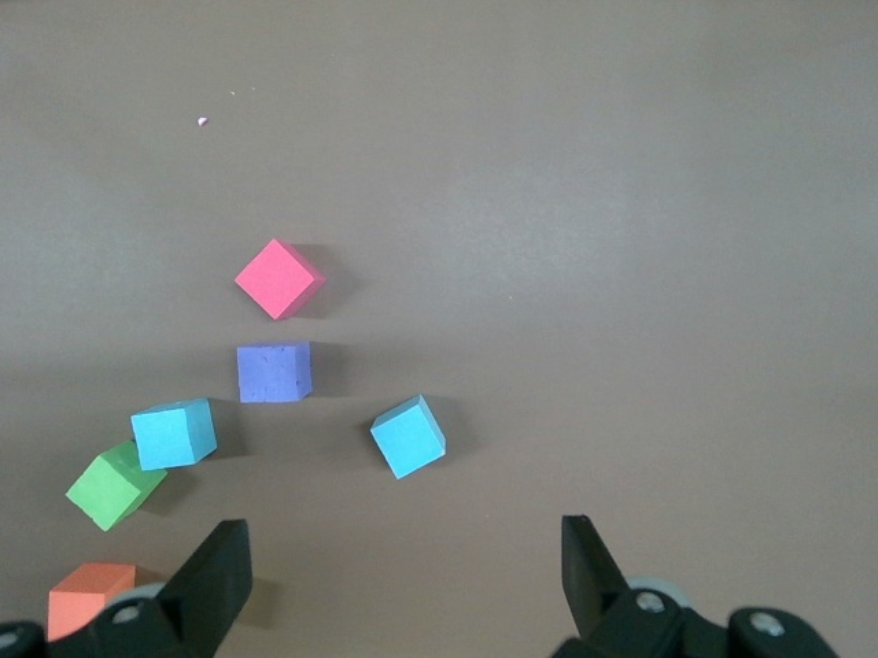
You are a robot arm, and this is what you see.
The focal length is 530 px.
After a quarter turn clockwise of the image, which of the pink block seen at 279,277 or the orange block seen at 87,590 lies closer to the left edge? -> The orange block
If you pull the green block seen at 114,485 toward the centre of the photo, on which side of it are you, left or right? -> Right
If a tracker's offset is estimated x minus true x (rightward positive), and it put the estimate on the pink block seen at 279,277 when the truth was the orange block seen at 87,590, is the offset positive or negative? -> Positive
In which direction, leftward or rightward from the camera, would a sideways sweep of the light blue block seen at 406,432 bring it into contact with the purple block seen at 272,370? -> Leftward
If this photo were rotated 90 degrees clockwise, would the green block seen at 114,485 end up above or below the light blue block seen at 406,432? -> Above
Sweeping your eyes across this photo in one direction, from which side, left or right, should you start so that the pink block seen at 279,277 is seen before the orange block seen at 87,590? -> Right
